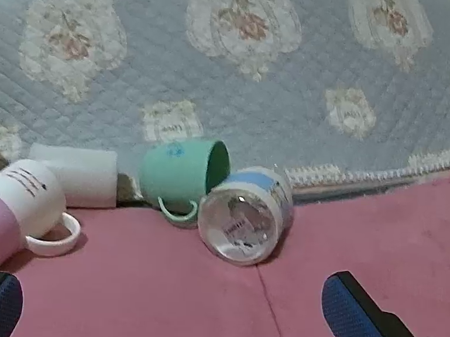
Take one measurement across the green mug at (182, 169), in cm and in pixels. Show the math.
True size: about 9.5 cm
Opposite edges: (156, 206), (205, 139)
Size in pixels = sqrt((205 - 156)^2 + (206 - 139)^2) = 83 px
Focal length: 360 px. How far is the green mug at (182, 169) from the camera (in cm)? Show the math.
Depth = focal length * true size / size in pixels = 360 * 9.5 / 83 = 41.2 cm
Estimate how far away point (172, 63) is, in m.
0.559
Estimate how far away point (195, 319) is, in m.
0.249
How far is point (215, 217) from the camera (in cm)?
35.0
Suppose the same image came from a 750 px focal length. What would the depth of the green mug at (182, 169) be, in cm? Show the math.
Depth = focal length * true size / size in pixels = 750 * 9.5 / 83 = 85.8 cm
